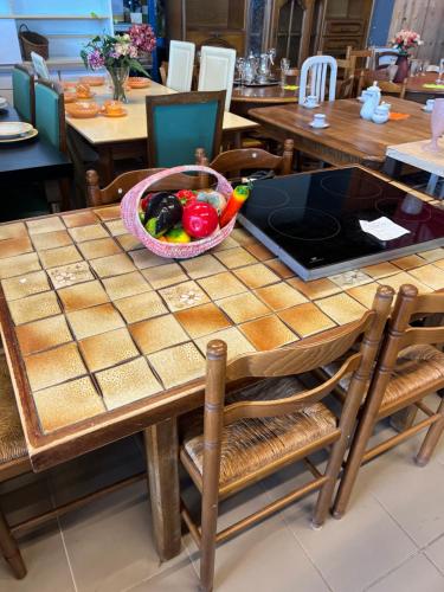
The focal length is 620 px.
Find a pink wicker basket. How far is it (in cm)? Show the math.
Pixel: (172, 246)
Opposite edges: (121, 211), (235, 223)
Size in the image = sqrt((235 - 121)^2 + (223 - 211)^2) = 115 px
Real size ≈ 32.2 cm
Distance from the camera = focal length * real size / size in the image = 620 * 32.2 / 115 = 173.6 cm
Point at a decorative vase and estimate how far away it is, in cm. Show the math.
Pixel: (118, 82)
Opposite edges: (117, 66), (122, 102)
Size in the image = sqrt((122 - 117)^2 + (102 - 66)^2) = 36 px
Real size ≈ 21.3 cm
Distance from the camera = focal length * real size / size in the image = 620 * 21.3 / 36 = 366.8 cm
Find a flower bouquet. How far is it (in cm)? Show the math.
Pixel: (120, 55)
Opposite edges: (91, 69), (153, 32)
Size in the image = sqrt((153 - 91)^2 + (69 - 32)^2) = 72 px
Real size ≈ 41.0 cm
Distance from the camera = focal length * real size / size in the image = 620 * 41.0 / 72 = 353.1 cm
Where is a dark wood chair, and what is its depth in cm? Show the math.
Pixel: (275, 424)
Opposite edges: (187, 526), (386, 287)
Size in the image = sqrt((386 - 187)^2 + (526 - 287)^2) = 311 px
Real size ≈ 81.1 cm
Distance from the camera = focal length * real size / size in the image = 620 * 81.1 / 311 = 161.7 cm
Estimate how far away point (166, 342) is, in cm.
149.8
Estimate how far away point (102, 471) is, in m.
2.128
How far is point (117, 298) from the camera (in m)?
1.631
